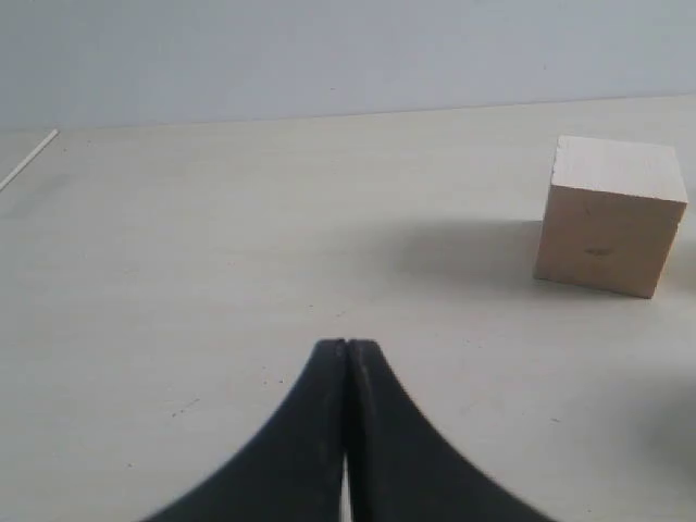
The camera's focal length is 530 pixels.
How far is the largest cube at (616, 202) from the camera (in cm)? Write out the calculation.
Actual size ≈ 10.3 cm
Opposite edges: (601, 290), (627, 143)
Size in the image = √((627 - 601)² + (290 - 143)²) = 149 px
Distance = focal length · actual size / size in the image = 530 · 10.3 / 149 = 36.6 cm
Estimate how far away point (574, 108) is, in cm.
60.6
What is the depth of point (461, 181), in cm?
49.1
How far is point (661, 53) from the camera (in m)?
0.626
